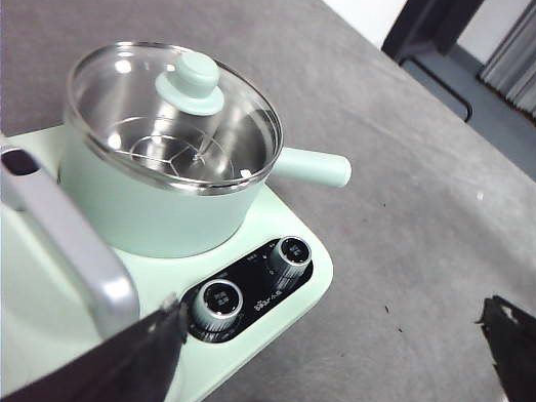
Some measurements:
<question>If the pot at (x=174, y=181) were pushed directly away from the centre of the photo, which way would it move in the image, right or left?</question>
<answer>Left</answer>
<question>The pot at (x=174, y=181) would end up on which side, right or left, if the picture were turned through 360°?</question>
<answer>Left</answer>
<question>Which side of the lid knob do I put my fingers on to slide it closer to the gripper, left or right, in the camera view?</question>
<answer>Left</answer>
